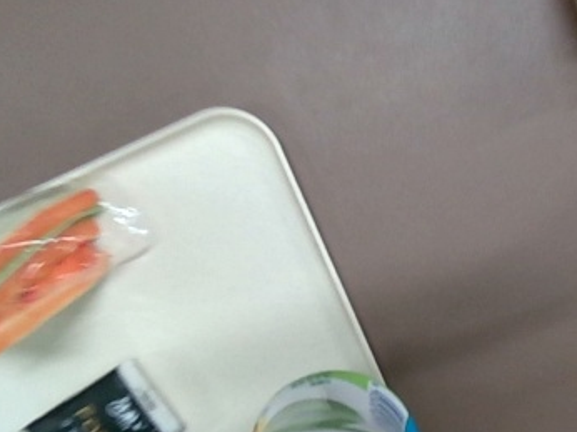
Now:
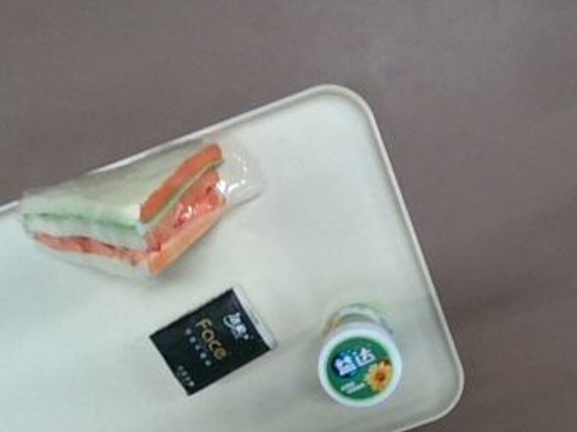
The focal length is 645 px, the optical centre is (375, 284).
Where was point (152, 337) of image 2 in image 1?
[27, 430]
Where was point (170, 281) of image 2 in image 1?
[52, 357]
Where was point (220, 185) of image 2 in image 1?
[102, 239]
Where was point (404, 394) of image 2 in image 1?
out of view
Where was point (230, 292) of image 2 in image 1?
[115, 372]
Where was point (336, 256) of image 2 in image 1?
[249, 318]
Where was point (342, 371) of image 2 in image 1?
out of view
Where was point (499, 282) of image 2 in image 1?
[458, 342]
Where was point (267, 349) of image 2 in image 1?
out of view
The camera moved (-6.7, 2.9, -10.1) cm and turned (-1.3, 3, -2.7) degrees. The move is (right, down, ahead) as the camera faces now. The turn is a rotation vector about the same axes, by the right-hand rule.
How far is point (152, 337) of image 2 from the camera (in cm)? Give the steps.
Match in image 1: (27, 430)
Lens distortion: small
With the camera's turn undone = (27, 430) rotated by (1.3, -3, 2.7) degrees = (-23, 401)
Disparity in x = -23 - 152 = -175 px
Pixels from centre = -23 - 375 = -398 px
Depth = (focal length * move right - pixels from centre * move ahead) / disparity = (645 * (-6.7) - (-398) * (-10.1)) / (-175) = (-4321.5 - 4019.8) / (-175) = -8341.3 / (-175) = 47.7 cm
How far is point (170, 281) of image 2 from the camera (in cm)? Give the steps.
Match in image 1: (52, 357)
Lens distortion: small
With the camera's turn undone = (52, 357) rotated by (1.3, -3, 2.7) degrees = (6, 328)
Disparity in x = 6 - 170 = -164 px
Pixels from centre = 6 - 375 = -369 px
Depth = (focal length * move right - pixels from centre * move ahead) / disparity = (645 * (-6.7) - (-369) * (-10.1)) / (-164) = (-4321.5 - 3726.9) / (-164) = -8048.4 / (-164) = 49.1 cm
